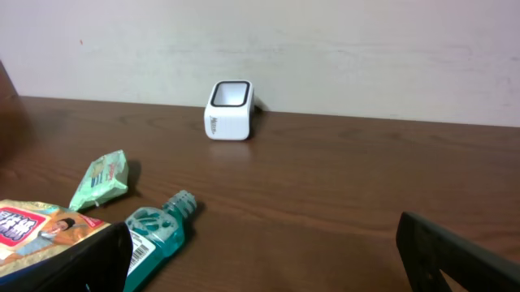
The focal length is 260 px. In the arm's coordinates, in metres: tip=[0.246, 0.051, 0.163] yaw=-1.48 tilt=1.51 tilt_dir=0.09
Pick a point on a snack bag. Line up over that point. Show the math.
Snack bag: at (42, 228)
Going straight down, the gripper lands: below the picture
Offset right in the picture ≈ -0.249 m
Offset up in the picture ≈ 0.146 m
Picture right, in the arm's axes = (cos(yaw), sin(yaw)) = (cos(-1.48), sin(-1.48)) = (0.091, -0.996)
Picture up, in the arm's axes = (-sin(yaw), cos(yaw)) = (0.996, 0.091)
Move = offset right × picture right + offset up × picture up = -0.249 × (0.091, -0.996) + 0.146 × (0.996, 0.091) = (0.123, 0.261) m
Target = tip + move = (0.246, 0.051) + (0.123, 0.261) = (0.369, 0.312) m
Length of the move = √(0.123² + 0.261²) = 0.289 m
Lined up already (within 0.02 m)? 0.289 ≥ 0.02, so no
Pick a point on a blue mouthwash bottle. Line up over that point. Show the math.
Blue mouthwash bottle: at (154, 224)
Going straight down, the gripper lands: below the picture
Offset right in the picture ≈ -0.119 m
Offset up in the picture ≈ 0.142 m
Picture right, in the arm's axes = (cos(yaw), sin(yaw)) = (cos(-1.48), sin(-1.48)) = (0.091, -0.996)
Picture up, in the arm's axes = (-sin(yaw), cos(yaw)) = (0.996, 0.091)
Move = offset right × picture right + offset up × picture up = -0.119 × (0.091, -0.996) + 0.142 × (0.996, 0.091) = (0.131, 0.131) m
Target = tip + move = (0.246, 0.051) + (0.131, 0.131) = (0.377, 0.182) m
Length of the move = √(0.131² + 0.131²) = 0.185 m
Lined up already (within 0.02 m)? 0.185 ≥ 0.02, so no
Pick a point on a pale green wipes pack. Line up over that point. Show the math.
Pale green wipes pack: at (103, 186)
Going straight down, the gripper lands: below the picture
Offset right in the picture ≈ -0.223 m
Offset up in the picture ≈ 0.227 m
Picture right, in the arm's axes = (cos(yaw), sin(yaw)) = (cos(-1.48), sin(-1.48)) = (0.091, -0.996)
Picture up, in the arm's axes = (-sin(yaw), cos(yaw)) = (0.996, 0.091)
Move = offset right × picture right + offset up × picture up = -0.223 × (0.091, -0.996) + 0.227 × (0.996, 0.091) = (0.206, 0.243) m
Target = tip + move = (0.246, 0.051) + (0.206, 0.243) = (0.452, 0.294) m
Length of the move = √(0.206² + 0.243²) = 0.319 m
Lined up already (within 0.02 m)? 0.319 ≥ 0.02, so no
